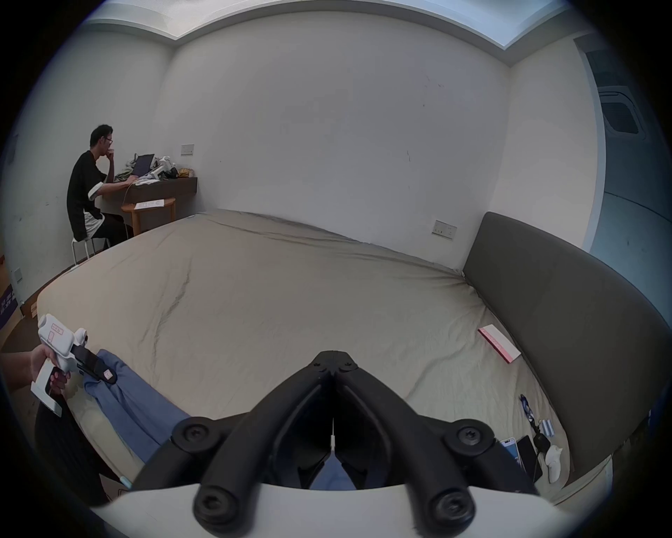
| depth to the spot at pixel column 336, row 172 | 47.6 inches. |
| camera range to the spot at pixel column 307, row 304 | 25.0 inches. |
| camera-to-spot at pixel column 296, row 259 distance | 35.3 inches. |
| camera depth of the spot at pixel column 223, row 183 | 52.4 inches. |
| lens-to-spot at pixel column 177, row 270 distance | 23.5 inches. |
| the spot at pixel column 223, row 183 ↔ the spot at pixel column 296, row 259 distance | 41.6 inches. |
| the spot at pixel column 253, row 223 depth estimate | 47.7 inches. |
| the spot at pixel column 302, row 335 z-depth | 20.1 inches. |
